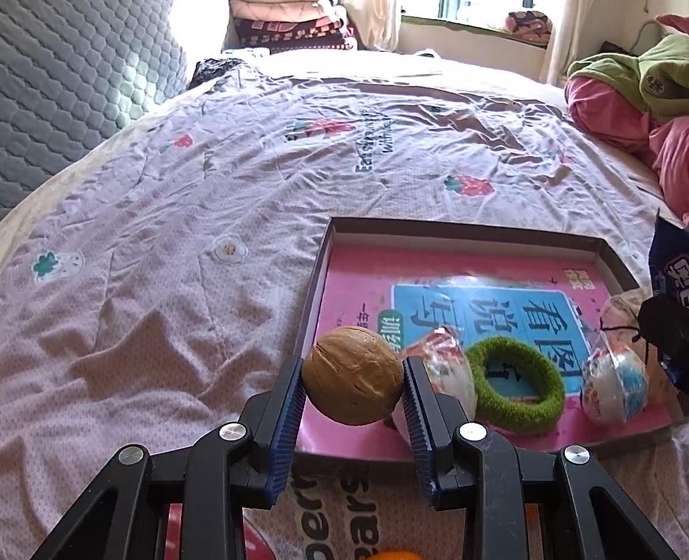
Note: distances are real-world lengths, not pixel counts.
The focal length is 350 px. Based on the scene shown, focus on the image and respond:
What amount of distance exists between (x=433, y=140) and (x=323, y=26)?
1433 millimetres

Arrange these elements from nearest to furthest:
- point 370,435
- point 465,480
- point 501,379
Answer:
point 465,480, point 370,435, point 501,379

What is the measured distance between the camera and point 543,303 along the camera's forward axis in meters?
0.279

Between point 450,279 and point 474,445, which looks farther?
point 450,279

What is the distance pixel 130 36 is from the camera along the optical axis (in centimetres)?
64.7

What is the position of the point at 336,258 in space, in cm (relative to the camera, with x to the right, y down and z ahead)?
(-0.8, -2.0, 32.6)

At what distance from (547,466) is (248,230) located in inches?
13.00

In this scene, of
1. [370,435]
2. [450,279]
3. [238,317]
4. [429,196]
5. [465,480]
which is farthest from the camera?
[429,196]

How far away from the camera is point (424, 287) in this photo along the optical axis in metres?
0.299

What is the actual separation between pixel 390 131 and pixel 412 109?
143mm

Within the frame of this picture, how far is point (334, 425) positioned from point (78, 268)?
0.311 m

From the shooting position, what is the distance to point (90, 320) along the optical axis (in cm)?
24.9

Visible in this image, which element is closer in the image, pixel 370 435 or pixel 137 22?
pixel 370 435

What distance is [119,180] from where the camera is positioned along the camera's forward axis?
0.432 meters

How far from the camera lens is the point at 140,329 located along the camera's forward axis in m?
0.237

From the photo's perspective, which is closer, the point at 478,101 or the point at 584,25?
the point at 478,101

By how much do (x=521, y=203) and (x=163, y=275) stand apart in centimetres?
43.7

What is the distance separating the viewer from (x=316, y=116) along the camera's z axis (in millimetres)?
599

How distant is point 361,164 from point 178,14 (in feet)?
3.463

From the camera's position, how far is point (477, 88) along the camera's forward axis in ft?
2.889

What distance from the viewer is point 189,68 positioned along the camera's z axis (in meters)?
0.988

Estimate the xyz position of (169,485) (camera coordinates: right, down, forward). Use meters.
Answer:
(-0.041, 0.047, 0.063)

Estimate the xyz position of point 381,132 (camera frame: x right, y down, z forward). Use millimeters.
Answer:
(62, -249, 552)
